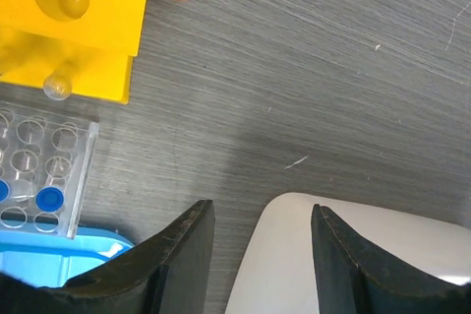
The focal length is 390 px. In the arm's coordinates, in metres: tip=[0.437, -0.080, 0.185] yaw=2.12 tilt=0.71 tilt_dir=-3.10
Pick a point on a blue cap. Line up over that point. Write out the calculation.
Blue cap: at (48, 199)
Spot straight below the gripper: (179, 131)
Gap right in the picture ≈ -0.083 m
Gap up in the picture ≈ -0.016 m
Picture right, in the arm's axes = (cos(yaw), sin(yaw)) = (cos(2.12), sin(2.12)) = (-0.522, 0.853)
Picture up, in the arm's axes = (-sin(yaw), cos(yaw)) = (-0.853, -0.522)
Move = gap right · picture right + gap up · picture up = -0.083 · (-0.522, 0.853) + (-0.016) · (-0.853, -0.522) = (0.057, -0.062) m
New position = tip + move = (0.437, -0.080) + (0.057, -0.062) = (0.494, -0.142) m
Length of the move = √(0.057² + (-0.062)²) = 0.084 m
Already lined up (within 0.02 m)? 0.084 ≥ 0.02, so no
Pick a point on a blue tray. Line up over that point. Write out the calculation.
Blue tray: at (42, 260)
Spot straight below the gripper: (179, 131)
Gap right in the picture ≈ -0.105 m
Gap up in the picture ≈ -0.089 m
Picture right, in the arm's axes = (cos(yaw), sin(yaw)) = (cos(2.12), sin(2.12)) = (-0.522, 0.853)
Picture up, in the arm's axes = (-sin(yaw), cos(yaw)) = (-0.853, -0.522)
Move = gap right · picture right + gap up · picture up = -0.105 · (-0.522, 0.853) + (-0.089) · (-0.853, -0.522) = (0.131, -0.043) m
New position = tip + move = (0.437, -0.080) + (0.131, -0.043) = (0.568, -0.123) m
Length of the move = √(0.131² + (-0.043)²) = 0.138 m
Already lined up (within 0.02 m)? 0.138 ≥ 0.02, so no
